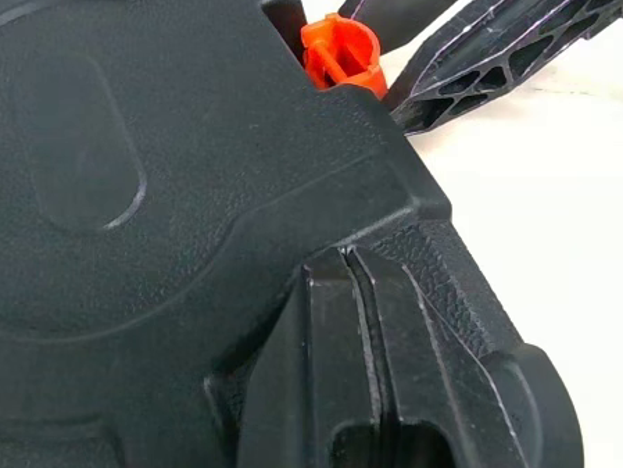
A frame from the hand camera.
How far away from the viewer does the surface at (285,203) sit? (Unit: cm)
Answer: Close to 11.6 cm.
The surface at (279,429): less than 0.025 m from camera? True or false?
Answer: false
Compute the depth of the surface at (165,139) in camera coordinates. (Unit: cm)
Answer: I'd estimate 12.8 cm.
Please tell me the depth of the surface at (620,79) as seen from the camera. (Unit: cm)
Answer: Somewhere near 18.4 cm.
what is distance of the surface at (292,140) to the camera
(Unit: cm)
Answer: Around 12.4 cm.
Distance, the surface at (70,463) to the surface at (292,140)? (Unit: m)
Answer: Best guess: 0.078 m.
